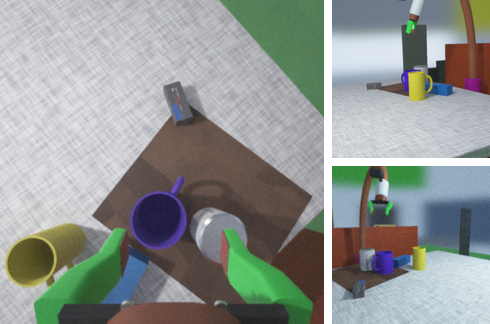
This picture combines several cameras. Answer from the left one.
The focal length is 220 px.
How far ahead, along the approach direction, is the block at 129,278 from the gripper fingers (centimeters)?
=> Looks like 17.7 centimeters.
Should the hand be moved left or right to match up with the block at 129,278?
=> It's left for the block at 129,278.
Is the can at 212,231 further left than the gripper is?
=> nope
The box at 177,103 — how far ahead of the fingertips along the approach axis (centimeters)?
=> Estimated 30.5 centimeters.
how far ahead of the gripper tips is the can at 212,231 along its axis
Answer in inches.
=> The can at 212,231: 6.0 inches.
